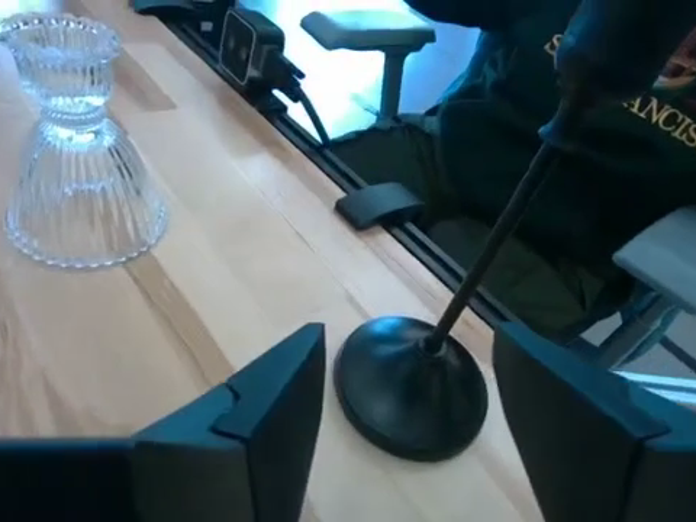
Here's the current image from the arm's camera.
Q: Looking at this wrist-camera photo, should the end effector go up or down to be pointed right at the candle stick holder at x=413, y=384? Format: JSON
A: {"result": "down"}
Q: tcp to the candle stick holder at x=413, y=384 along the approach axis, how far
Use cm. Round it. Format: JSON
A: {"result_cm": 7}
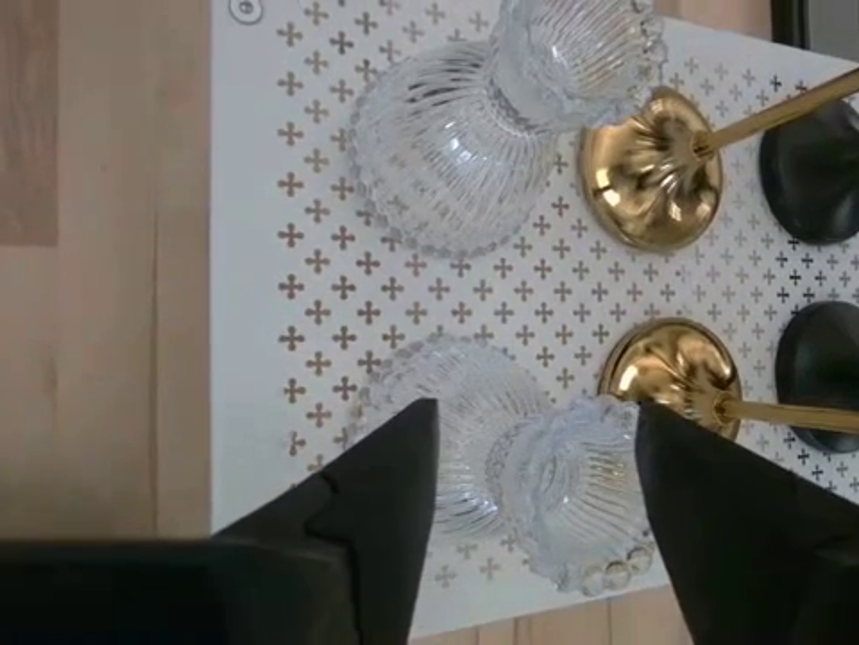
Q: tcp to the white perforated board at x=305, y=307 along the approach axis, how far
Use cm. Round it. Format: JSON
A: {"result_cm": 7}
